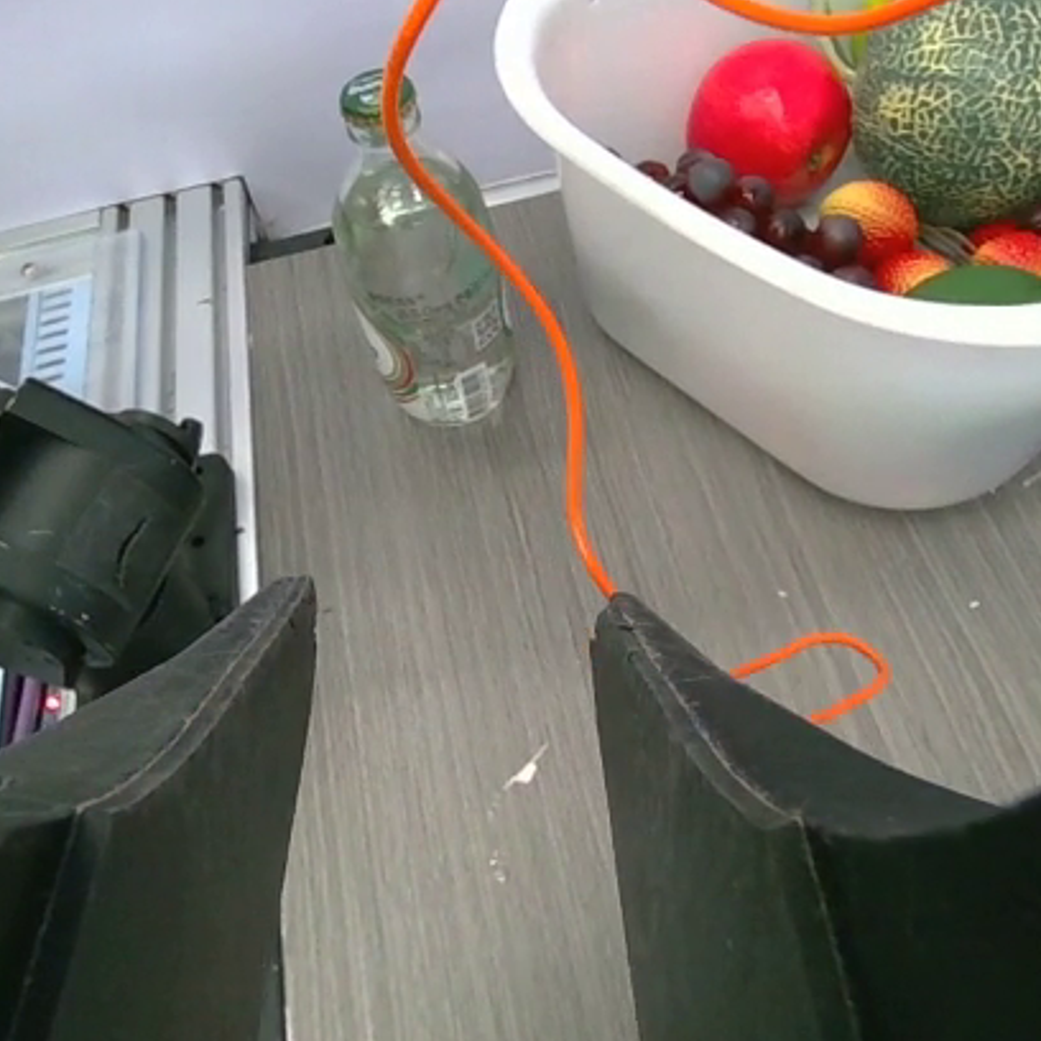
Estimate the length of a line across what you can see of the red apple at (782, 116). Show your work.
True size ≈ 7.5 cm
Edges: (710, 72), (842, 154)
Size in pixels = √((842 − 710)² + (154 − 72)²) = 155 px
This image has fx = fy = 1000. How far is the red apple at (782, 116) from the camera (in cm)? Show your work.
Depth = focal length × true size ÷ size in pixels = 1000 × 7.5 ÷ 155 = 48.4 cm
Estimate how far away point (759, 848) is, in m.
0.066
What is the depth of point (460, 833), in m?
0.373
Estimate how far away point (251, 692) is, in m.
0.105
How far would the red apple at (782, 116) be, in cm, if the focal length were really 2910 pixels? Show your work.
Depth = focal length × true size ÷ size in pixels = 2910 × 7.5 ÷ 155 = 140.8 cm
